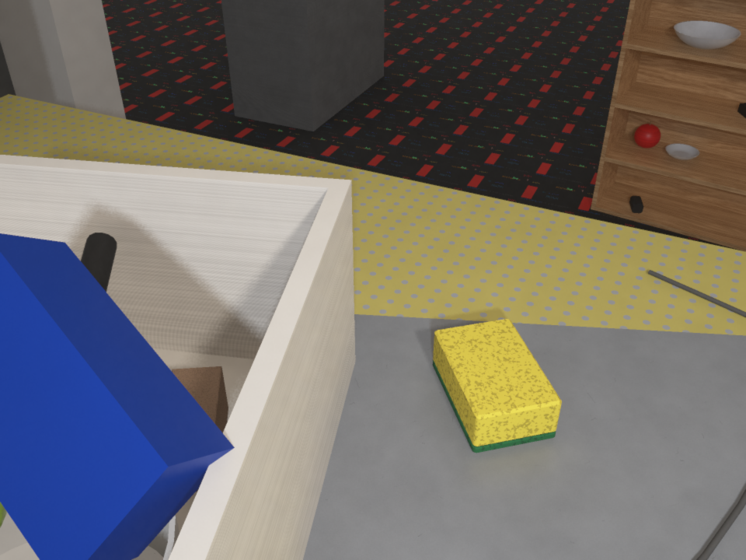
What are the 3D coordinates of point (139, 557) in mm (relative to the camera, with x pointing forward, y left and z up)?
(467, 146, -173)

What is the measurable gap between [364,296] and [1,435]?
0.42 m

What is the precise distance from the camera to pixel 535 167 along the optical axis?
226.6 centimetres

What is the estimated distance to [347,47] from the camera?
100.45 inches

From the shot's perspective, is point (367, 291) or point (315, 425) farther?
point (367, 291)

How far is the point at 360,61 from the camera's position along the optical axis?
105.00 inches

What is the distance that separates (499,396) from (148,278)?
0.940 ft

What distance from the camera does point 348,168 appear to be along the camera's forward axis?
35.94 inches

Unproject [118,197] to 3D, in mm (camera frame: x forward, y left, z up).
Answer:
(551, 187, 60)

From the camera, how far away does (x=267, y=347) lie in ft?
1.25

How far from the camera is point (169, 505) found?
318mm

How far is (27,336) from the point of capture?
0.31 meters

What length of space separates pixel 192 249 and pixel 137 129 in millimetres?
508

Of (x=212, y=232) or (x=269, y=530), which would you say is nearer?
(x=269, y=530)

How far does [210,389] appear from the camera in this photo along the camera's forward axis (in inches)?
20.91

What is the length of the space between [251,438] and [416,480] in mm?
223

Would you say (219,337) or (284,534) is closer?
(284,534)

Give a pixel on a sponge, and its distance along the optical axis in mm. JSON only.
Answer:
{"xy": [495, 386], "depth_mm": 547}
